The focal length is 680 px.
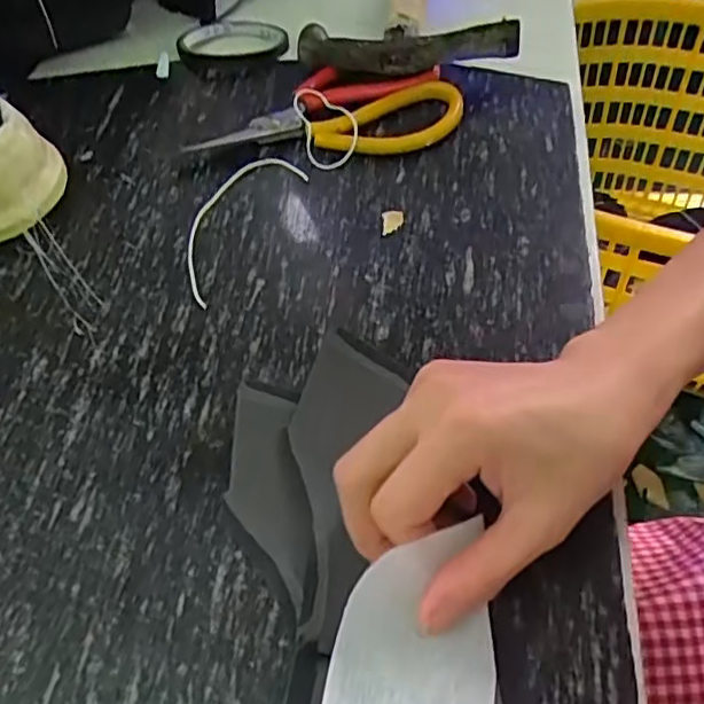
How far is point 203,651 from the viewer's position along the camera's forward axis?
10.61 inches

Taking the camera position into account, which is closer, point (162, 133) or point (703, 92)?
point (162, 133)

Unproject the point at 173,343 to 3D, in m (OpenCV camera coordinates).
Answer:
(-0.093, -0.004, 0.355)

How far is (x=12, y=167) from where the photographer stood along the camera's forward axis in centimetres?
37.5

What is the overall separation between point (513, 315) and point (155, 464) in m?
0.191

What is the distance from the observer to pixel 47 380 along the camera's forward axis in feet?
1.143

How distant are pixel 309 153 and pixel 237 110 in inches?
2.82

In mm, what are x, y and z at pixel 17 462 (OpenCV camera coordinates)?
(-158, 52, 323)

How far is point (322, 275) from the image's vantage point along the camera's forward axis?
1.225 ft

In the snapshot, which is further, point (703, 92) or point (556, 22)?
point (703, 92)

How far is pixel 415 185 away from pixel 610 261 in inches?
15.36

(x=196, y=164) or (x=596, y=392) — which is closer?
(x=596, y=392)

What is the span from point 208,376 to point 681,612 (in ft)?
0.961

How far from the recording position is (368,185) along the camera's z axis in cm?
40.7

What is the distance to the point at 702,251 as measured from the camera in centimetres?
32.0

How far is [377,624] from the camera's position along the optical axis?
0.819ft

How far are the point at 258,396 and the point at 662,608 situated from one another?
0.848 feet

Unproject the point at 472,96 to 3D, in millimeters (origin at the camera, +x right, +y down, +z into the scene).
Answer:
(80, -168, 450)

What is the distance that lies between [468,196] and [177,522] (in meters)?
0.241

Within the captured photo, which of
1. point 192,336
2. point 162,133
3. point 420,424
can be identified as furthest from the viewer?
point 162,133

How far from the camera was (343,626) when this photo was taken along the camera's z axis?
0.815 ft

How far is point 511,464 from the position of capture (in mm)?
236

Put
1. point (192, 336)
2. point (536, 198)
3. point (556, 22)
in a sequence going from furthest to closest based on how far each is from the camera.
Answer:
1. point (556, 22)
2. point (536, 198)
3. point (192, 336)
